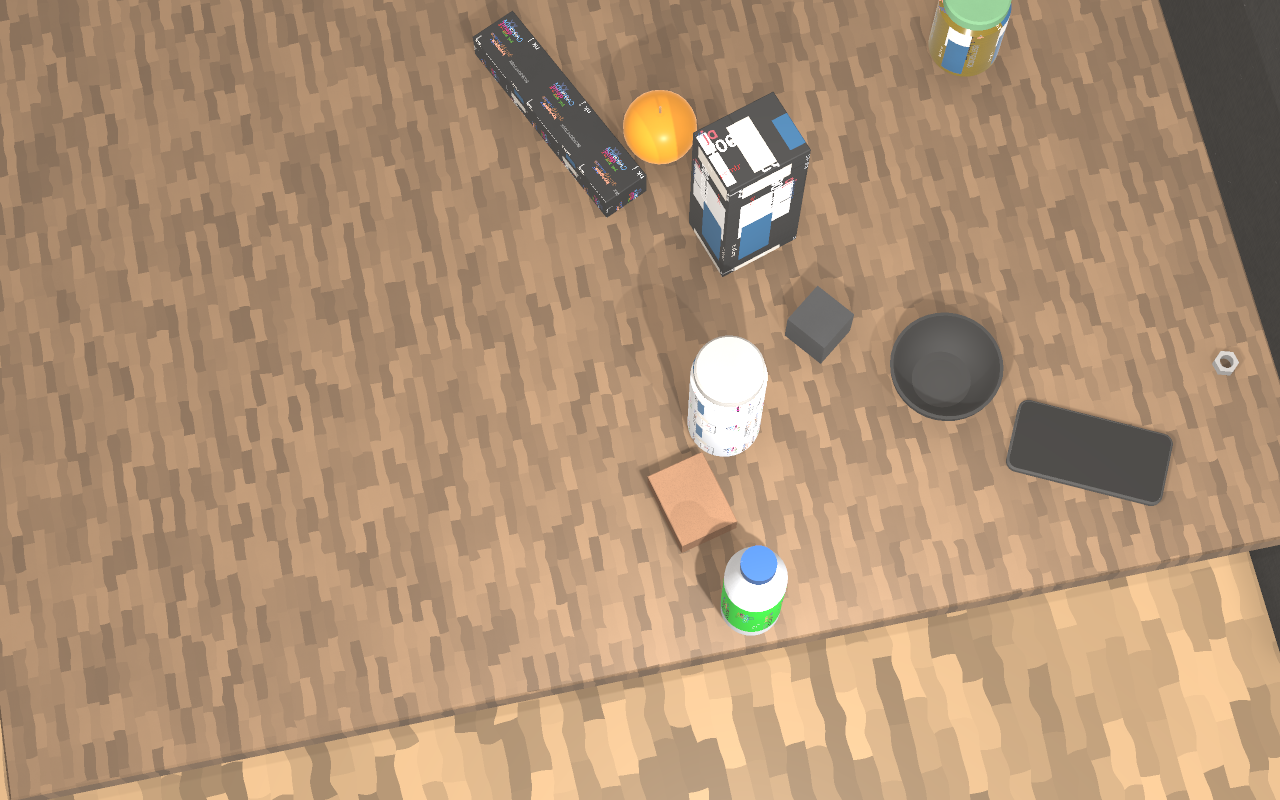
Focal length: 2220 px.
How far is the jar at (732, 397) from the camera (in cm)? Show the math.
True span ≈ 6.3 cm
Endpoints: (689, 390), (763, 402)
Span in the image = √((763 − 689)² + (402 − 390)²) = 75 px
Distance = focal length × true span / span in the image = 2220 × 6.3 / 75 = 186.5 cm
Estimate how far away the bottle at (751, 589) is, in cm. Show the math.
True span ≈ 5.0 cm
Endpoints: (723, 584), (783, 596)
Span in the image = √((783 − 723)² + (596 − 584)²) = 61 px
Distance = focal length × true span / span in the image = 2220 × 5.0 / 61 = 182.0 cm
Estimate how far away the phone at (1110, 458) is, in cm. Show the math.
True span ≈ 14.1 cm
Endpoints: (1012, 433), (1166, 472)
Span in the image = √((1166 − 1012)² + (472 − 433)²) = 159 px
Distance = focal length × true span / span in the image = 2220 × 14.1 / 159 = 196.9 cm
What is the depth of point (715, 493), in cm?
195.6
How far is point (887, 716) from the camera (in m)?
2.531
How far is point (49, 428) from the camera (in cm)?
200.2
